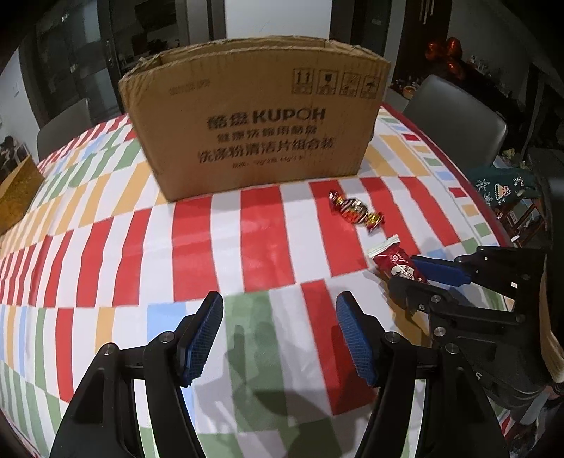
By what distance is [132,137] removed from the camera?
33.5cm

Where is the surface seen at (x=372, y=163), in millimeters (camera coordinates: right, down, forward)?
(130, -107, 272)

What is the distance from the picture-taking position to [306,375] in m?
0.136

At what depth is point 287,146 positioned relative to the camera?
0.648 feet

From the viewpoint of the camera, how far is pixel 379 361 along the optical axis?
0.064 meters

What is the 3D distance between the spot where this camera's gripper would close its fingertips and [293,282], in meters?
0.048

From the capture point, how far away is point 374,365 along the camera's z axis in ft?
0.207

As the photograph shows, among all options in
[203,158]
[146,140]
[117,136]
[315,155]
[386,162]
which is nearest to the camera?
[146,140]

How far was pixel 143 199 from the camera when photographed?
232 millimetres

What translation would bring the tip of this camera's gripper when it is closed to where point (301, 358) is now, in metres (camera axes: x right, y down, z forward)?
(0.017, 0.053, 0.012)

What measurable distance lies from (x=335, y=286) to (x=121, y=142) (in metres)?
0.474

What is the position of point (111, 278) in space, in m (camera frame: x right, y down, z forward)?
(-0.173, 0.039, 0.172)

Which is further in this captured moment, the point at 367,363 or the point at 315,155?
the point at 315,155

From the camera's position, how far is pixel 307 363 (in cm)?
14.1

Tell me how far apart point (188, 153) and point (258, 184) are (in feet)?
0.286

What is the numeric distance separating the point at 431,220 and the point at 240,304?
9.34 inches

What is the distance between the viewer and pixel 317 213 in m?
0.218

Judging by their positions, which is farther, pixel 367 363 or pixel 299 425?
pixel 299 425

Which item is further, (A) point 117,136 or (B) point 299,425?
(A) point 117,136

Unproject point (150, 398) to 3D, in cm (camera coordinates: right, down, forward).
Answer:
(-3.8, 4.6, 4.2)

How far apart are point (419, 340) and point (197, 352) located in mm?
175

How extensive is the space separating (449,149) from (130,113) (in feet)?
2.650

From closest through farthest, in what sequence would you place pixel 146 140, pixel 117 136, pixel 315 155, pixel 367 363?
pixel 367 363 → pixel 146 140 → pixel 315 155 → pixel 117 136

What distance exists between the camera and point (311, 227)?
0.209m

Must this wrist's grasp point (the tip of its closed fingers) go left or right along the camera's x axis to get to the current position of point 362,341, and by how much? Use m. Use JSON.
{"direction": "right", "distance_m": 0.034}

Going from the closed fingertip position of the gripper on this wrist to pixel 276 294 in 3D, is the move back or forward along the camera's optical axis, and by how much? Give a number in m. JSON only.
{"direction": "forward", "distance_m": 0.041}

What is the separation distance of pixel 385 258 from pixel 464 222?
0.626 feet
